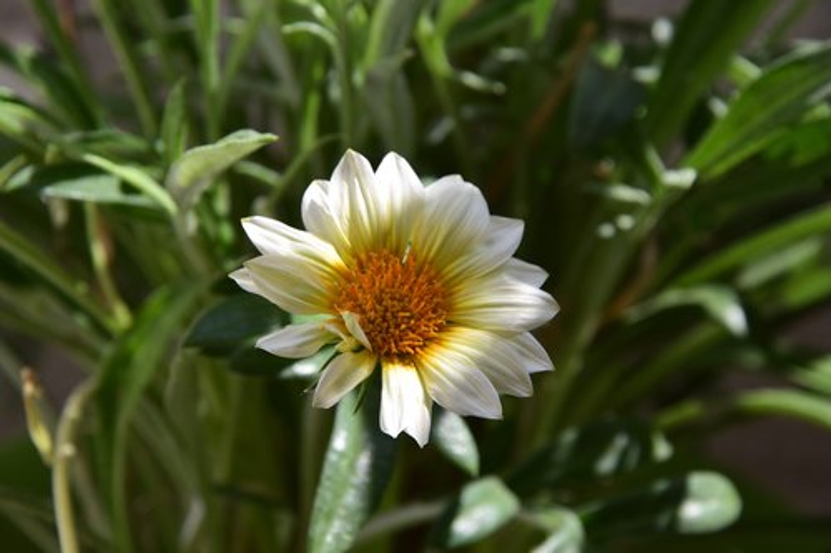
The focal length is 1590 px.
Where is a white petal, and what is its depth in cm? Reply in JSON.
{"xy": [502, 304], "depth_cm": 31.1}
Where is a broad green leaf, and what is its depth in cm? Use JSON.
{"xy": [590, 455], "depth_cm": 42.7}
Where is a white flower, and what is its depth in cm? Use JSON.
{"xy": [404, 291], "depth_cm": 31.5}
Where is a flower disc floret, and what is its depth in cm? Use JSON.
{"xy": [394, 303], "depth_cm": 31.2}
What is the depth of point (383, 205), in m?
0.307
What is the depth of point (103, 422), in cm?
40.5
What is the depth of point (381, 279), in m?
0.315
